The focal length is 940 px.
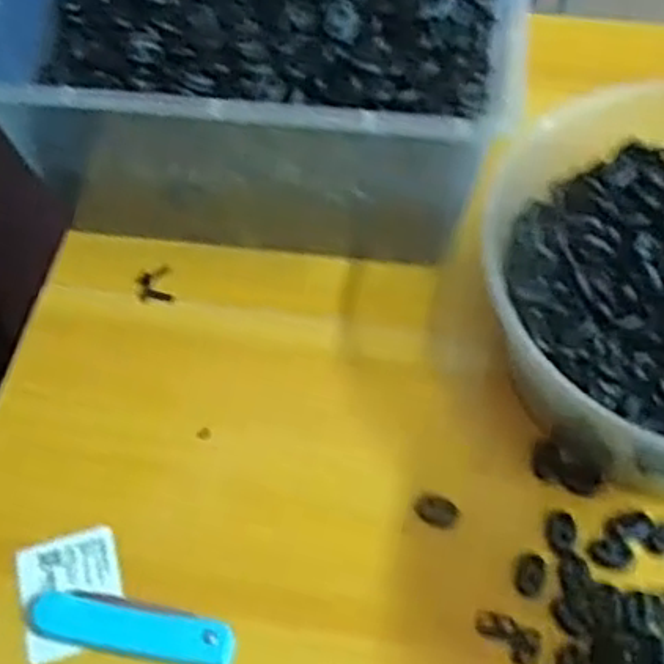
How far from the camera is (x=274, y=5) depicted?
1.840ft

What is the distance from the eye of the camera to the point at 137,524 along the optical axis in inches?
19.71

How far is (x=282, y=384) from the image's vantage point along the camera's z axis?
0.540 meters

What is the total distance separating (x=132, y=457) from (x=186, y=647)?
11.0cm

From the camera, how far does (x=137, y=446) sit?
519mm

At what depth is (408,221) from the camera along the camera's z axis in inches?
22.04

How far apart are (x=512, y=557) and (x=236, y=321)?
0.210 meters

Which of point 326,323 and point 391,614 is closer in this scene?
point 391,614

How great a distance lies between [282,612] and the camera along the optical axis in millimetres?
484

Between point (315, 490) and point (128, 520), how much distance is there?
10.1cm

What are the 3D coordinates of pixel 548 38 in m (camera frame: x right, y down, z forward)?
(0.155, -0.210, 0.660)

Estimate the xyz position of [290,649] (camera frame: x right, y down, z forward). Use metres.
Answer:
(-0.021, 0.158, 0.475)

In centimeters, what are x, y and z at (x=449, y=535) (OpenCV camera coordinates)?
(6.0, 10.4, 48.5)

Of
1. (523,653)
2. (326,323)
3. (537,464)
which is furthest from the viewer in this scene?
(326,323)

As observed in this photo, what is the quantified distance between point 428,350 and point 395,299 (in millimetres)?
40

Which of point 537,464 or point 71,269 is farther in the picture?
point 71,269

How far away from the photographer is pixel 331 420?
526mm

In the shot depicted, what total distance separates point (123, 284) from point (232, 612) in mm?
207

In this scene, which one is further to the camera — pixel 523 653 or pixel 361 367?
pixel 361 367

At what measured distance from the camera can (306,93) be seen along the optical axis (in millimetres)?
533

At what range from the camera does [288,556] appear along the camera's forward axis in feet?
1.632

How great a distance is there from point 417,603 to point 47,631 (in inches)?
7.18

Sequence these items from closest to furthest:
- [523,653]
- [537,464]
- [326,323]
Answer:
[523,653] < [537,464] < [326,323]
